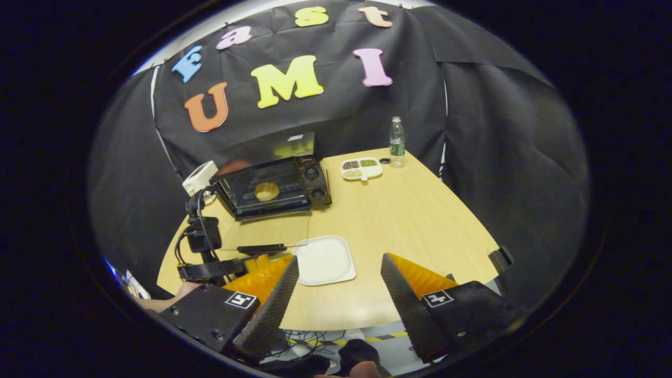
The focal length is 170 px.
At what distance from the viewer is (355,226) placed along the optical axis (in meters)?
0.430

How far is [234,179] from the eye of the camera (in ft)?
1.631

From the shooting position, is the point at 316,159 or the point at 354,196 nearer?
the point at 316,159

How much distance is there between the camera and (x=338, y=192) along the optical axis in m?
0.559

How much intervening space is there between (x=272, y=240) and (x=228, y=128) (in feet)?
2.566

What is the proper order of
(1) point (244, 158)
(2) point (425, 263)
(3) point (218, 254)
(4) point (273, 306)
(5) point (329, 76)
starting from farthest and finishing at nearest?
(5) point (329, 76)
(1) point (244, 158)
(3) point (218, 254)
(2) point (425, 263)
(4) point (273, 306)

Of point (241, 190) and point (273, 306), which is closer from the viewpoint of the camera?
point (273, 306)

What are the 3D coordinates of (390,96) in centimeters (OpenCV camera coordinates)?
(28.8, -60.0, 74.9)

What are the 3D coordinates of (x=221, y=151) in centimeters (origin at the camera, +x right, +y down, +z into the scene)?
(-68.9, -27.8, 79.1)

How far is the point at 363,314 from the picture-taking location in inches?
8.99

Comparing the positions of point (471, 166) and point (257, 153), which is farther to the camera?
point (471, 166)

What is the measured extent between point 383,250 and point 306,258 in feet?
0.584

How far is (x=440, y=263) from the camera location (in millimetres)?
283

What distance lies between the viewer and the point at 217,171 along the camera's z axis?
43.7 centimetres

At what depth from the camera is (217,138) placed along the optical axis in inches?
29.25

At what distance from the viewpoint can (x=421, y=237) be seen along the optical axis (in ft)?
1.163

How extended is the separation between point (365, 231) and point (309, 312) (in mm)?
255

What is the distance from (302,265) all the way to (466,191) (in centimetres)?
98.7

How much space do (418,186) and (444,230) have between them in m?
0.211

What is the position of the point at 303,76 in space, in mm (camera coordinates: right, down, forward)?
(-182, -687, 662)

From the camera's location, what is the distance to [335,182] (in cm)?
61.5

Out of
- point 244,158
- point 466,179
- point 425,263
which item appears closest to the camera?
point 425,263

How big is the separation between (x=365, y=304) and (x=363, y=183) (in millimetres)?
434
